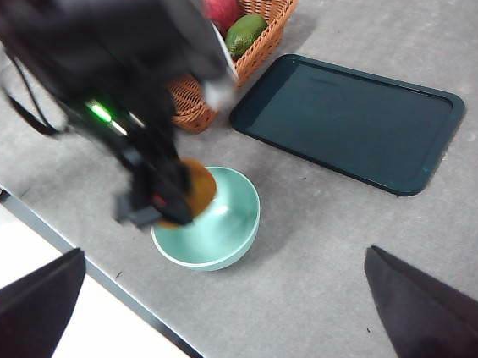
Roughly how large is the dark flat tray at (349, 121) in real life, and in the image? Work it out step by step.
True size ≈ 26.9 cm
Opposite edges: (258, 80), (445, 152)
Size in pixels = √((445 − 258)² + (152 − 80)²) = 200 px
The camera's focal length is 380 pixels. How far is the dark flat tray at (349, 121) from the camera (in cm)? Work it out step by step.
Depth = focal length × true size / size in pixels = 380 × 26.9 / 200 = 51.1 cm
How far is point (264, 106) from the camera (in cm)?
54.4
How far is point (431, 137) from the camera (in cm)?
45.1
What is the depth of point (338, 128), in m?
0.489
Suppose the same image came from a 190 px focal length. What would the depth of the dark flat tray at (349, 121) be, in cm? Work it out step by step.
Depth = focal length × true size / size in pixels = 190 × 26.9 / 200 = 25.6 cm
